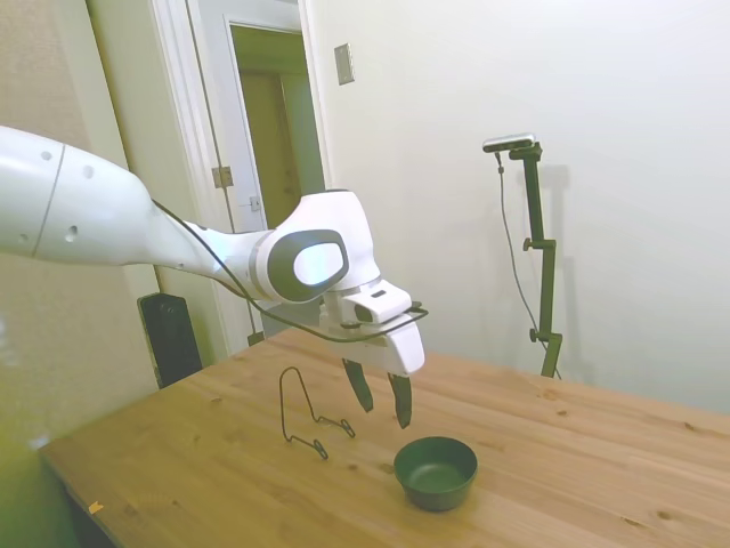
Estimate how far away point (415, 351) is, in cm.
58.9
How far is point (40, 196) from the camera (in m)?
0.373
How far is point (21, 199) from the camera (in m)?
0.366
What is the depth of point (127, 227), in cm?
42.0
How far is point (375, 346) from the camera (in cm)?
62.1
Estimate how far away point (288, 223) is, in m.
0.566
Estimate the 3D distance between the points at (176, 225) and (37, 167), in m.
0.186
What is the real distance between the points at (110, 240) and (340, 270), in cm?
25.5
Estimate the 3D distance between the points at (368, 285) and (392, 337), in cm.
8.0
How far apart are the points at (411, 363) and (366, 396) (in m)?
0.167
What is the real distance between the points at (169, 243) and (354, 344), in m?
0.286
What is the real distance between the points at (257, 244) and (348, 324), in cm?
17.0
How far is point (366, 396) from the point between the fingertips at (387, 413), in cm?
4.5
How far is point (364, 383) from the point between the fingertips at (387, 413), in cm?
5.9
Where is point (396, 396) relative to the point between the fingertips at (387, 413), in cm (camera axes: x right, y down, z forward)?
1.0, -4.2, -5.7
